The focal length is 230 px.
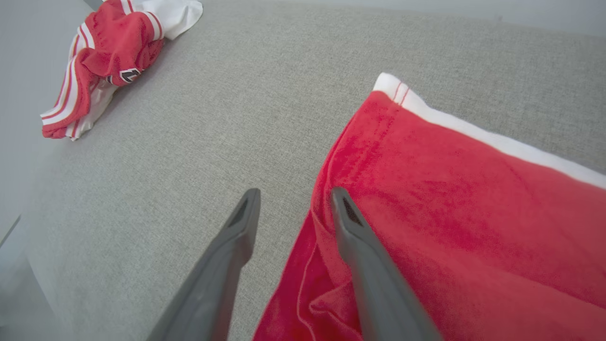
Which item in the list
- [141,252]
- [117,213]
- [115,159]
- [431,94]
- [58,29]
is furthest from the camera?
[58,29]

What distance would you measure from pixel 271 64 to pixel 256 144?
9.9 centimetres

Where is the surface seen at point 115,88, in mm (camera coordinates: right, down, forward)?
(-267, -140, 317)

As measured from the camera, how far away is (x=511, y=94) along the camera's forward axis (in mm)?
160

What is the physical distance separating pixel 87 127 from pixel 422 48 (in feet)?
1.40

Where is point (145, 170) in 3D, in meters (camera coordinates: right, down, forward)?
(-0.165, -0.018, 0.237)

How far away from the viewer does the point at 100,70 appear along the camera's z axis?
262 mm

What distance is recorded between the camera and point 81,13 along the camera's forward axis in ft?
2.31

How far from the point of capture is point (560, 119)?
0.470ft

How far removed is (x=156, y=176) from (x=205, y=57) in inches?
6.45

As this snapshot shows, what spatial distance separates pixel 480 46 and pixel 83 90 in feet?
1.40

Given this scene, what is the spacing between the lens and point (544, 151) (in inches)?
5.35

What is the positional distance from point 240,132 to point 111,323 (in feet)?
0.69

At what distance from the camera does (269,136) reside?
0.20 metres

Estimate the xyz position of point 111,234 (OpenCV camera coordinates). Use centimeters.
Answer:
(-19.4, 4.8, 22.7)

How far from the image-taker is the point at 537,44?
17.5cm

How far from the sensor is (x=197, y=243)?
18.6 cm

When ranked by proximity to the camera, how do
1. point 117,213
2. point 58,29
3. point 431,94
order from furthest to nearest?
point 58,29 > point 117,213 > point 431,94

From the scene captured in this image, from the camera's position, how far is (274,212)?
0.568ft

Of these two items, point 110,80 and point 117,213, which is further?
point 110,80

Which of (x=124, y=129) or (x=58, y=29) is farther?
(x=58, y=29)

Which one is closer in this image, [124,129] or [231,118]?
[231,118]

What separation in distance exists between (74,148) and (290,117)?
1.114 ft
